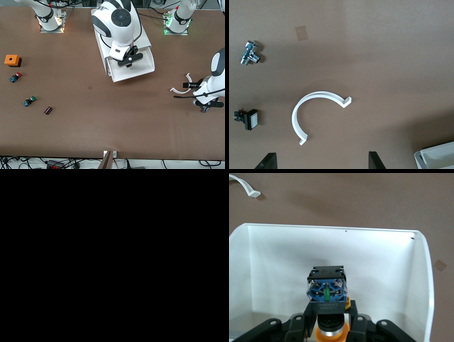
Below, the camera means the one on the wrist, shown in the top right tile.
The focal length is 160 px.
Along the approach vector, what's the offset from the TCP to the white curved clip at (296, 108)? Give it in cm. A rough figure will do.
24 centimeters
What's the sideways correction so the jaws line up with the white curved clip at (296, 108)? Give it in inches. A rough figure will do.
Left by 3 inches
